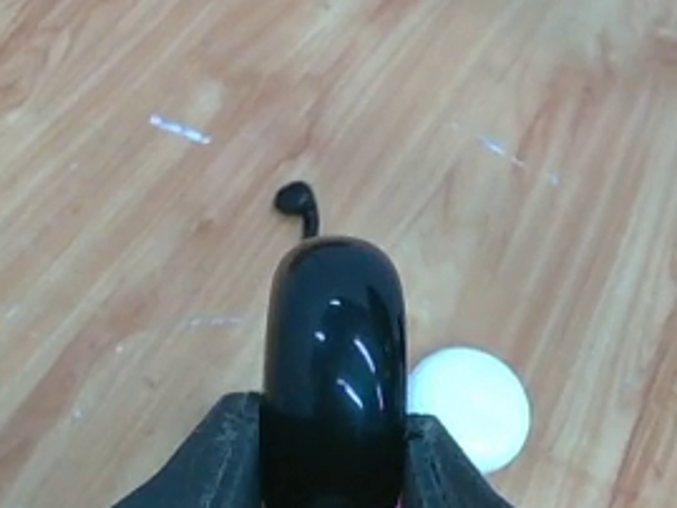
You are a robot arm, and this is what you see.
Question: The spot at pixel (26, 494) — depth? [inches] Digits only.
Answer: 12.7

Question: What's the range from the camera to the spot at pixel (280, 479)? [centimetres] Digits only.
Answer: 13.3

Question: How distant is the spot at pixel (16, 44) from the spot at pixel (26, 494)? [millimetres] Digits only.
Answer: 195

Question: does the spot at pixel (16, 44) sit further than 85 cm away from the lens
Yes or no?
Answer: no

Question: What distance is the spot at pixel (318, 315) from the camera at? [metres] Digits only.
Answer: 0.134

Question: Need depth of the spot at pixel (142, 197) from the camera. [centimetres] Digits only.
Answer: 39.5

